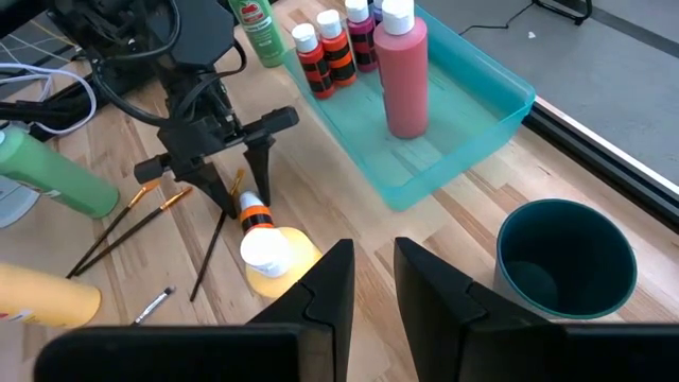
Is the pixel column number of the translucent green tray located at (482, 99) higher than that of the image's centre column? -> yes
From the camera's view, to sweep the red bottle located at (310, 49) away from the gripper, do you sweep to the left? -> yes
